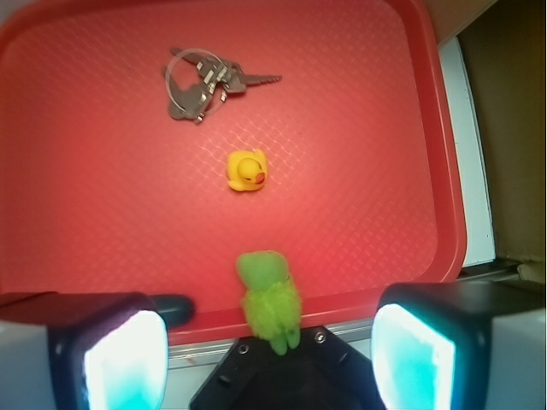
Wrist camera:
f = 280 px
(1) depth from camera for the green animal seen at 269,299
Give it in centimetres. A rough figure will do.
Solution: 19 centimetres.
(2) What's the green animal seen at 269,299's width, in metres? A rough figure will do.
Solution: It's about 0.04 metres across.
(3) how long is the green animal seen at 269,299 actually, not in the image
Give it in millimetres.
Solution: Probably 75 millimetres.
